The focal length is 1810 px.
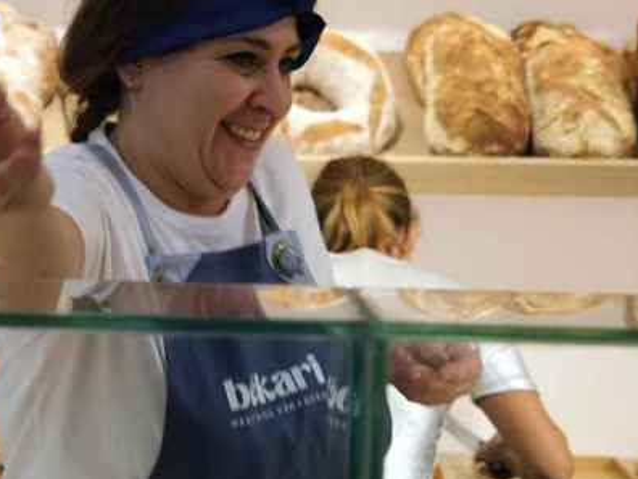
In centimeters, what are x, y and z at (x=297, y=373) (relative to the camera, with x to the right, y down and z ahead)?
(-2, 13, 171)

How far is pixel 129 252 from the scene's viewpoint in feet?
6.69

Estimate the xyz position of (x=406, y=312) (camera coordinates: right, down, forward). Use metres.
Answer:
(0.06, 0.05, 1.33)

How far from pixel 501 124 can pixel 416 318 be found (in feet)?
7.25

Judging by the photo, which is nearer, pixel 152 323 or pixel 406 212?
pixel 152 323

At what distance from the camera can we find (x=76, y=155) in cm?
213

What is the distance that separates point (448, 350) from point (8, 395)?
23.0 inches

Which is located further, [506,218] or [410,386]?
[506,218]

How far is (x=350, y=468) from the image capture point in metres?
1.35

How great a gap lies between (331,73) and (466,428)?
6.66 feet

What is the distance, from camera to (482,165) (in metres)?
3.44

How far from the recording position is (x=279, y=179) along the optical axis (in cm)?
237

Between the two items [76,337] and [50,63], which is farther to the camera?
[50,63]

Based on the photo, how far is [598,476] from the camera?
66.4 inches

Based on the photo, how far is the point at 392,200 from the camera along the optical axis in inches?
127

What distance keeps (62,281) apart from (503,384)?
389 mm

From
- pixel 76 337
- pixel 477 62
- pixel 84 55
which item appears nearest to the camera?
pixel 76 337

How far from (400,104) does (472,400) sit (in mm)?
2195

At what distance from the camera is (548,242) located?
3.90m

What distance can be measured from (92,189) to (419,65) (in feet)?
5.41

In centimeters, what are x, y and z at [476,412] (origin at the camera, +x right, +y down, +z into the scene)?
(13, 15, 155)

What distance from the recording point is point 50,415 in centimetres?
178

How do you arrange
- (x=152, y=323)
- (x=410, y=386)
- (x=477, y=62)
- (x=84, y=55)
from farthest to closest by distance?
(x=477, y=62) > (x=84, y=55) > (x=410, y=386) > (x=152, y=323)
